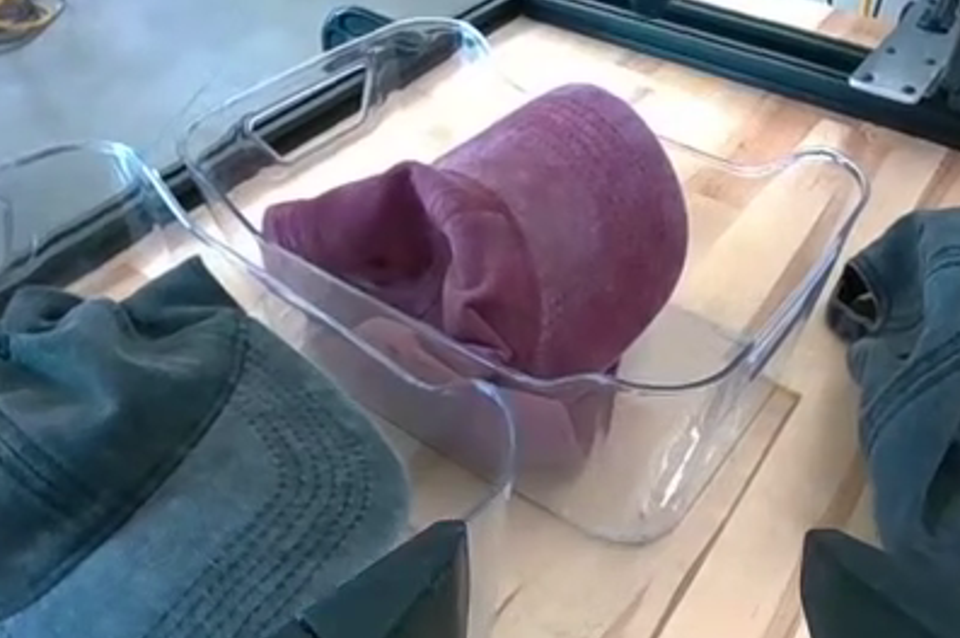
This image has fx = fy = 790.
What's the along-axis gap between the gripper tips and the grey hat seen at (61, 489)? [millimetres] Reply in plain English. About 110mm.
Sideways adjustment for the grey hat seen at (61, 489)? [millimetres] Reply in plain English. I'd say 161mm to the left.
